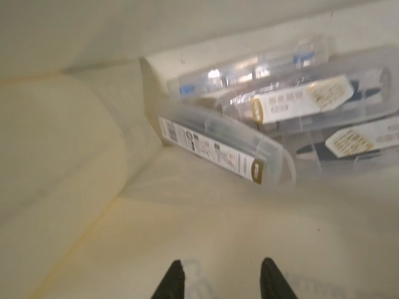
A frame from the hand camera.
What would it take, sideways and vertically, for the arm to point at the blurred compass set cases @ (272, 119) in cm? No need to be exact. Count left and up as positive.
(-4, 3)

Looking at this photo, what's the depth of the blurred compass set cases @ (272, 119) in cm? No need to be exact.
17

